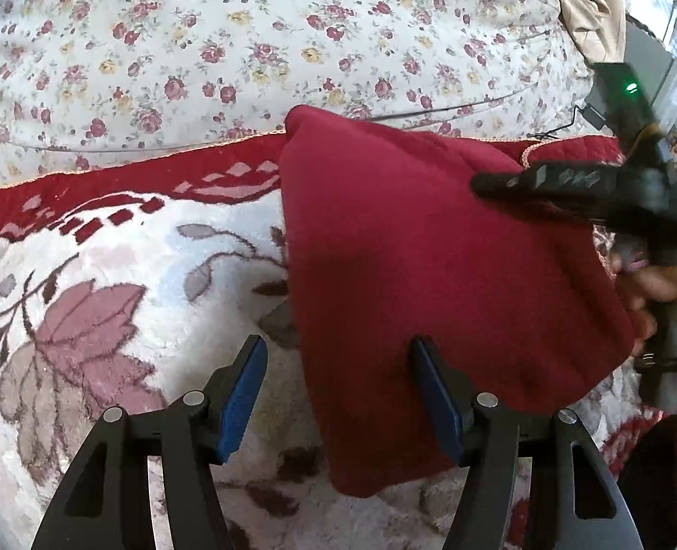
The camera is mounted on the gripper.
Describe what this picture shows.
A hand-held gripper on the right holds up a dark red piece of fabric over a plush leaf-patterned blanket, with a floral sheet behind it and another gripper's black and blue jaws in the foreground.

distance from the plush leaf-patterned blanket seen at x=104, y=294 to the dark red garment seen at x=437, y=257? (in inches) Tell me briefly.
Roughly 7.7 inches.

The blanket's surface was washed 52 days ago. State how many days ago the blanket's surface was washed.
52 days ago

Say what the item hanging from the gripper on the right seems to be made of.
It seems to be made of a soft fabric, possibly fleece.

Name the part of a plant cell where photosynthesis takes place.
Photosynthesis takes place in the chloroplasts.

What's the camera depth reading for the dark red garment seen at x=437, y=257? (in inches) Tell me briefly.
Close to 5.3 inches.

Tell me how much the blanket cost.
Can't tell from the photo.

